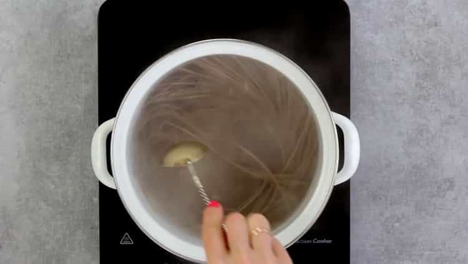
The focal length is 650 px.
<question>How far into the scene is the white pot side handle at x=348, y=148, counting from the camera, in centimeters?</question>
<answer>I'd estimate 73.4 centimeters.</answer>
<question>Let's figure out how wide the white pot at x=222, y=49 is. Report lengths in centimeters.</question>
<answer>roughly 29.8 centimeters</answer>
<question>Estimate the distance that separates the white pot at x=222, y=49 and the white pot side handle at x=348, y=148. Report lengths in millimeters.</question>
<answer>Around 181 millimeters.</answer>
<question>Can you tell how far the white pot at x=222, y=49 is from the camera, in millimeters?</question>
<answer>718 millimeters, roughly.</answer>
